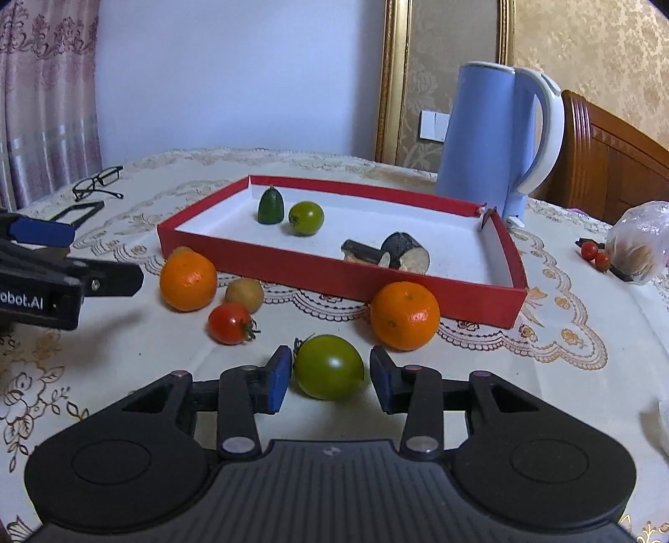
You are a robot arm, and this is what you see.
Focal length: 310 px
Tell me the width of the dark green fruit seen at (271,206) in the real world. Round it.
Answer:
~3 centimetres
Would you say the red tray seen at (334,275) or the blue kettle seen at (489,133) is farther from the camera?
Answer:
The blue kettle
The green tomato seen at (306,217) is how far from the red tray seen at (334,275)? Round it.
Answer:
~10 centimetres
